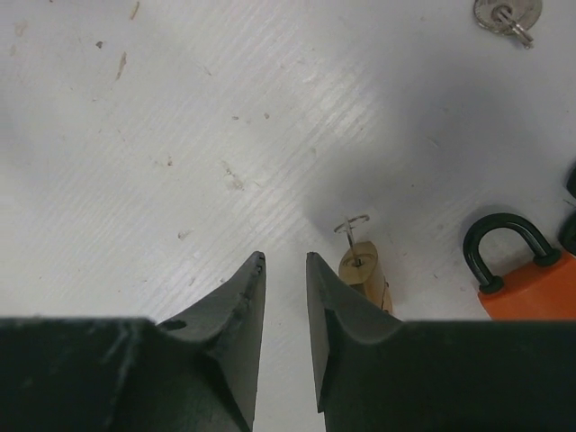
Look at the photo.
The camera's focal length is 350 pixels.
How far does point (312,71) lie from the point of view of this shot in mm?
163 millimetres.
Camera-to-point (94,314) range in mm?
245 millimetres.
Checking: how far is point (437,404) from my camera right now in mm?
30 millimetres.
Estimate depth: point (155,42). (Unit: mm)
179 millimetres.
